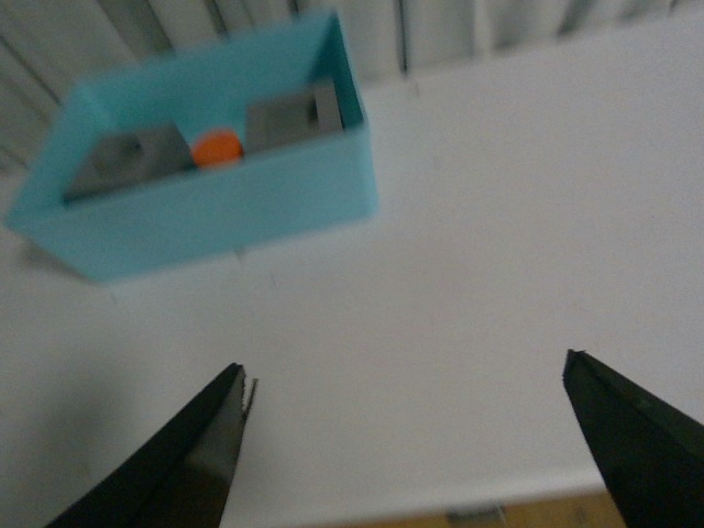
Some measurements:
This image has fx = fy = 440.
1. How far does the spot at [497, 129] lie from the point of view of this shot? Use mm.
Around 473 millimeters
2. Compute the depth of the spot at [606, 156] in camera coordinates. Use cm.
Around 42.0 centimeters
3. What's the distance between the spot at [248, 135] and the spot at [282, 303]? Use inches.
Around 6.3 inches
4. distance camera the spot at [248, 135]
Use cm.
Around 40.7 centimeters
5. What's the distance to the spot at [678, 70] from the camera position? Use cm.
Around 47.1 centimeters
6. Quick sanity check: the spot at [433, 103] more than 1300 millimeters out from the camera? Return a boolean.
False
